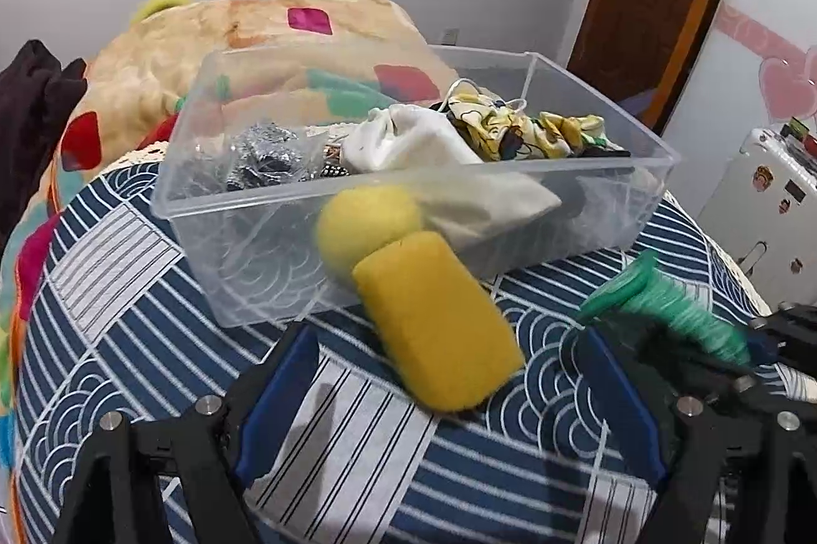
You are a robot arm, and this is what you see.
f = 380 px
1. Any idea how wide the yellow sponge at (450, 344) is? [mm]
41 mm.
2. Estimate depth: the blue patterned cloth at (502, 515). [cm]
11.3 cm.
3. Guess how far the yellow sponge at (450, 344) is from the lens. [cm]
12.4 cm.
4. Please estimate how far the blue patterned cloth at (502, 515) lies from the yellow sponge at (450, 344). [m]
0.073 m.
